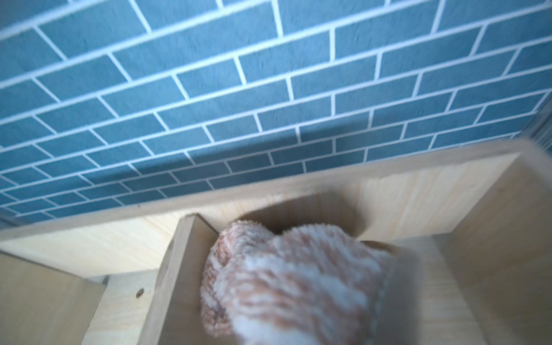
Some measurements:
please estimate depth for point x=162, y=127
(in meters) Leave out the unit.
0.324

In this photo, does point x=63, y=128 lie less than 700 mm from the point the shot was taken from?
yep

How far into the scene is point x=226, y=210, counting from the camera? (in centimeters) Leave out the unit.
12.6

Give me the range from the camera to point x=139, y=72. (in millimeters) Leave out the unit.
261

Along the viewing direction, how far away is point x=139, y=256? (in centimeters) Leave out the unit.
17.8

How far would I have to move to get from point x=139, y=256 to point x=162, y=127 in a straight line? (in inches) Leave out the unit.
8.6

